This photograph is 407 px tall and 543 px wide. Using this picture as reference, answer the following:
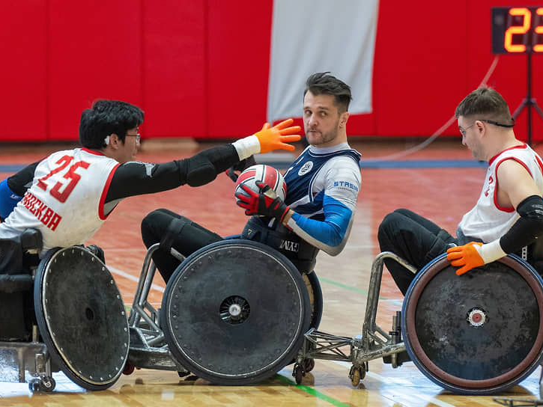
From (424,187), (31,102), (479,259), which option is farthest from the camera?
(31,102)

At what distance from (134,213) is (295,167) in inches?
438

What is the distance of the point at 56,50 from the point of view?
30.9 metres

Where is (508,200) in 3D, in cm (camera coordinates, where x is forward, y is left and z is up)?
(810, -101, 1)

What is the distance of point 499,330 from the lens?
26.4 feet

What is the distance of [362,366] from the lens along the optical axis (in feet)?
27.8

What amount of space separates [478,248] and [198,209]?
40.4ft

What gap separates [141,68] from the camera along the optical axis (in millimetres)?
31754

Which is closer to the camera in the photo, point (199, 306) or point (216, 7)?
point (199, 306)

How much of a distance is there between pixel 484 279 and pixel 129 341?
1676 millimetres

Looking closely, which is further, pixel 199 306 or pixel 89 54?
pixel 89 54

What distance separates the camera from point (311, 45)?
1018 inches

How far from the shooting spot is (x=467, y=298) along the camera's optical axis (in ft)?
26.4

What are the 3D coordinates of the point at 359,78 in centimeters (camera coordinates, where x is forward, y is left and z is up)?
(2639, -123, 174)

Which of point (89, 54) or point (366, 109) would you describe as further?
point (89, 54)

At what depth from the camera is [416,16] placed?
3287 centimetres

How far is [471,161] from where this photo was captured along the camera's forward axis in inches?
1176

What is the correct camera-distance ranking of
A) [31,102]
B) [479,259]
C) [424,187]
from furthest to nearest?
1. [31,102]
2. [424,187]
3. [479,259]

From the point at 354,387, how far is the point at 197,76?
24.0 m

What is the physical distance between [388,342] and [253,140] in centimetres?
109

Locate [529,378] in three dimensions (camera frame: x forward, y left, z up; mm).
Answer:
(8716, -1186, -803)

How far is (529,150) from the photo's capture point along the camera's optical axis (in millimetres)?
8271

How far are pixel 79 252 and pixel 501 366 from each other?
194cm
